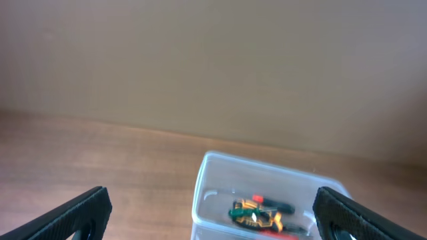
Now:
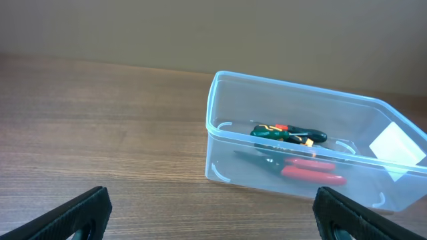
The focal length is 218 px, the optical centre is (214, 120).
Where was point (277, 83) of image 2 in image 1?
[254, 164]
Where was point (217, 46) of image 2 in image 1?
[211, 115]
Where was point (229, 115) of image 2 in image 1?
[216, 184]
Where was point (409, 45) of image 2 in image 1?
[374, 121]
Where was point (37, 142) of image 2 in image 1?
hidden
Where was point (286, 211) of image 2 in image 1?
out of view
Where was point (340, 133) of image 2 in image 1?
[308, 206]
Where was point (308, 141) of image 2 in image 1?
[276, 215]
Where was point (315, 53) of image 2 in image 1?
[294, 123]
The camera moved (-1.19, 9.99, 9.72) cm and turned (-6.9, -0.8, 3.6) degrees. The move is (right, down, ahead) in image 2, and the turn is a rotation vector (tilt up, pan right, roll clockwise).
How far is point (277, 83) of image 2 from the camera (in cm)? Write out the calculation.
Same point in image 1: (254, 164)
Lens distortion: small
Without the rotation = (254, 164) rotated by (6.9, 0.8, -3.6) degrees = (258, 135)
Parallax in y = 135 - 83 = 52 px
Pixels from centre = 135 - 120 = 15 px
Depth = (focal length × move down - pixels from centre × move ahead) / parallax = (218 × 9.99 - 15 × 9.72) / 52 = (2177.82 - 145.8) / 52 = 2032.02 / 52 = 39.1 cm
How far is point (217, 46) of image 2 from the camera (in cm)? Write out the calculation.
Same point in image 1: (211, 115)
Lens distortion: small
Without the rotation = (211, 115) rotated by (6.9, 0.8, -3.6) degrees = (213, 89)
Parallax in y = 89 - 46 = 43 px
Pixels from centre = 89 - 120 = -31 px
Depth = (focal length × move down - pixels from centre × move ahead) / parallax = (218 × 9.99 - (-31) × 9.72) / 43 = (2177.82 - (-301.32)) / 43 = 2479.14 / 43 = 57.7 cm
